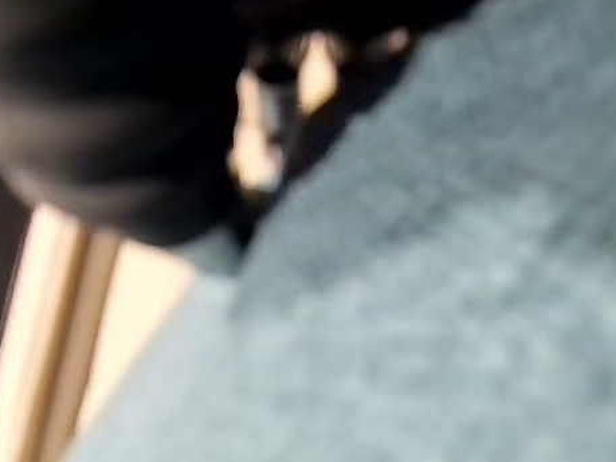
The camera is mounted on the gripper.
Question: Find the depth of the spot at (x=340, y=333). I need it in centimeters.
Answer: ~6.4 centimeters

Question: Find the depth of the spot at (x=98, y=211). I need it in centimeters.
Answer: ~6.8 centimeters

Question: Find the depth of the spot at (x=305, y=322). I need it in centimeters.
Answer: ~6.8 centimeters

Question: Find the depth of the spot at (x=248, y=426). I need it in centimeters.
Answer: ~6.4 centimeters

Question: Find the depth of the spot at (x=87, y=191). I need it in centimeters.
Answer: ~6.5 centimeters

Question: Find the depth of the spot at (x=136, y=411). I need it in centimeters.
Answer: ~8.2 centimeters

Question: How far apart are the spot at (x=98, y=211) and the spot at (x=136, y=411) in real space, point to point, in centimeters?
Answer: ~4.0 centimeters

